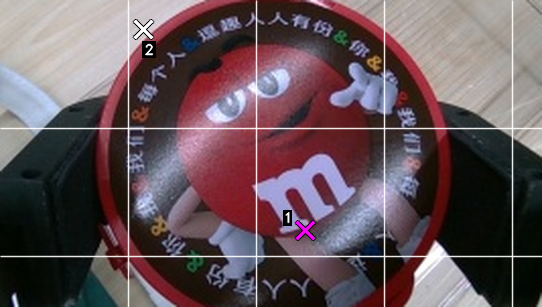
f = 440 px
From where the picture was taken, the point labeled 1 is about 2.7 in away.
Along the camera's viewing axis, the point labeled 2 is 10.7 in out.
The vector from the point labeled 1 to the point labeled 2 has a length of 9.4 in.
